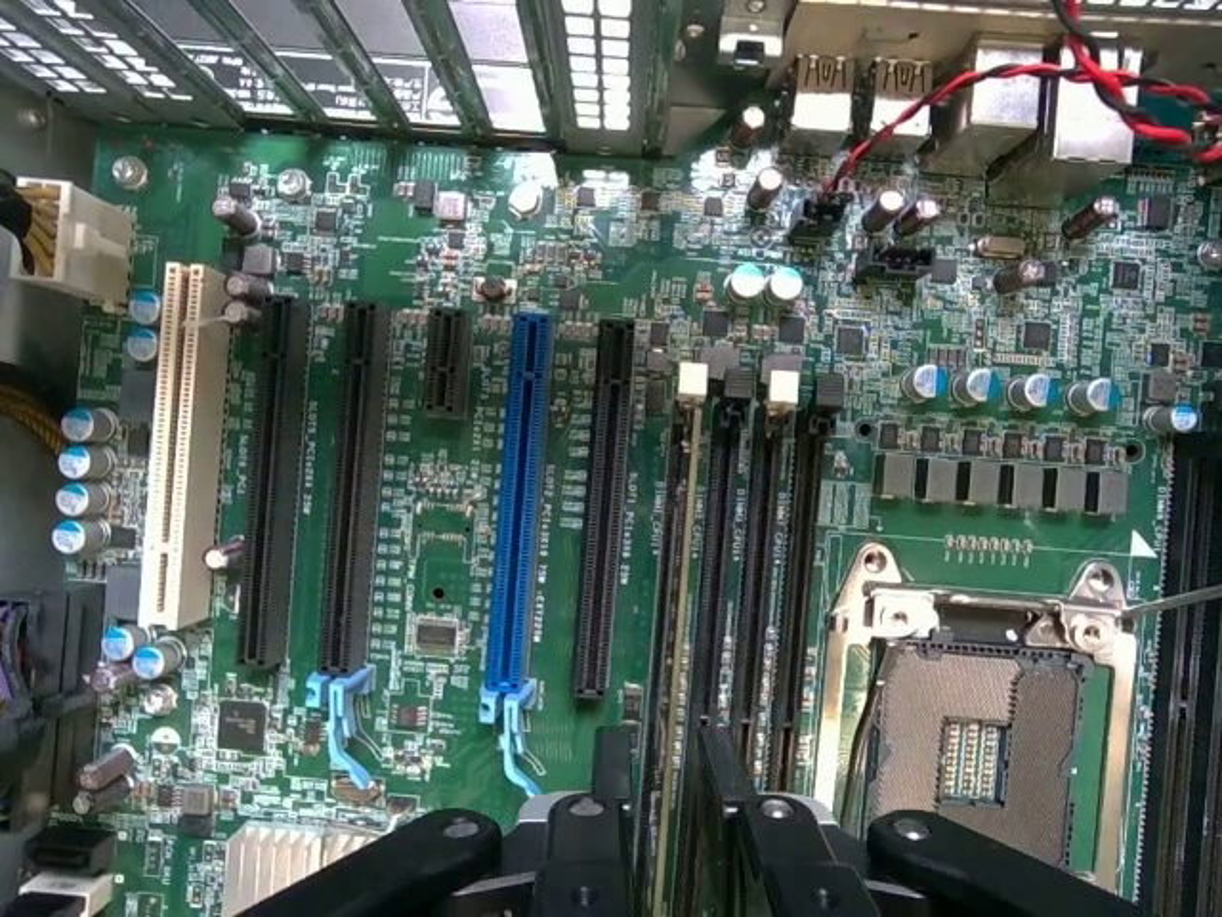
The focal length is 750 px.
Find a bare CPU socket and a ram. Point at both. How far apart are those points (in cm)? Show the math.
Bare CPU socket: pixel (993, 736), depth: about 18.5 cm
Ram: pixel (671, 572), depth: about 18.7 cm
Difference in the image plane: about 9.0 cm
Depth difference = 18.7 - 18.5 = 0.2 cm
Distance = sqrt(difference in the image plane^2 + depth difference^2) = sqrt(9.0^2 + 0.2^2) = 9.0 cm
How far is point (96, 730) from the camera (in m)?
0.190
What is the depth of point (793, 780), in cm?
18.5
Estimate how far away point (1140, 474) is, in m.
0.186
